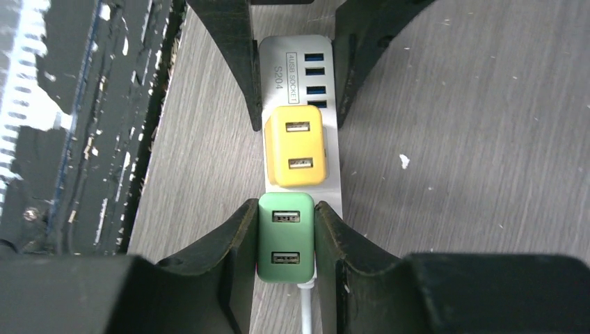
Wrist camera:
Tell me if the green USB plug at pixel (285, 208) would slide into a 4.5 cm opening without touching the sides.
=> yes
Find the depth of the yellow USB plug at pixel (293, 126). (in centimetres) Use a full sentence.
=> The distance from the camera to the yellow USB plug at pixel (293, 126) is 15.0 cm.
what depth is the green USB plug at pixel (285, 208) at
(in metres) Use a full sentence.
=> The estimated depth of the green USB plug at pixel (285, 208) from the camera is 0.132 m.
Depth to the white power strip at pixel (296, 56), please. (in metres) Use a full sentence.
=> The white power strip at pixel (296, 56) appears at a camera distance of 0.194 m.
